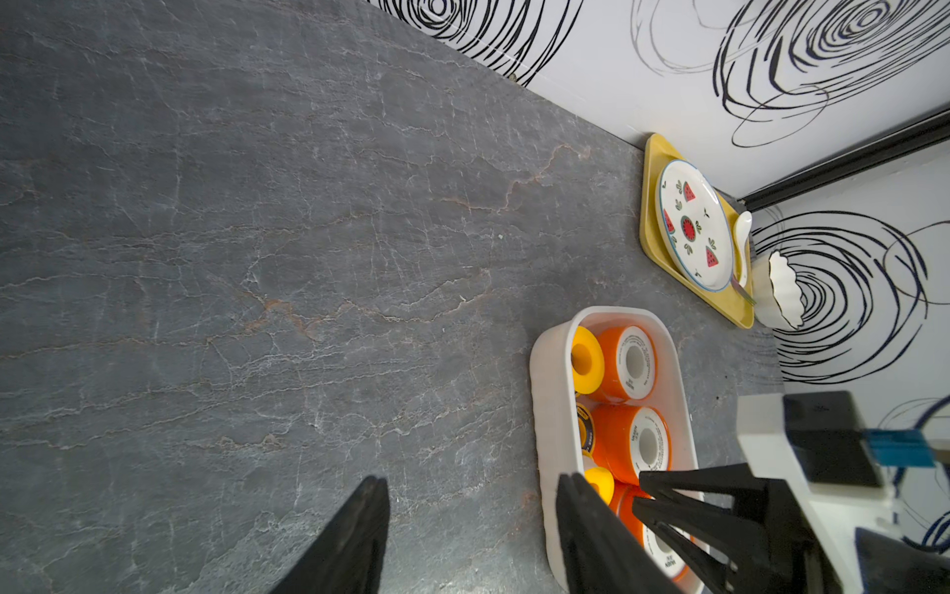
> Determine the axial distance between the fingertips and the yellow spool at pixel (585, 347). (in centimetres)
Looking down the gripper's axis, the fingertips are behind the yellow spool at pixel (585, 347) by 19.9 cm.
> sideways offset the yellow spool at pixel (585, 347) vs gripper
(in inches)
To be in line with the yellow spool at pixel (585, 347), the fingertips should slide 4.2 in right.
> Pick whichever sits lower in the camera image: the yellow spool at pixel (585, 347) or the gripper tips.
In the camera image, the gripper tips appear lower than the yellow spool at pixel (585, 347).
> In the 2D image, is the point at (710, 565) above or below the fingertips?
In the 2D image, the point at (710, 565) is below the fingertips.
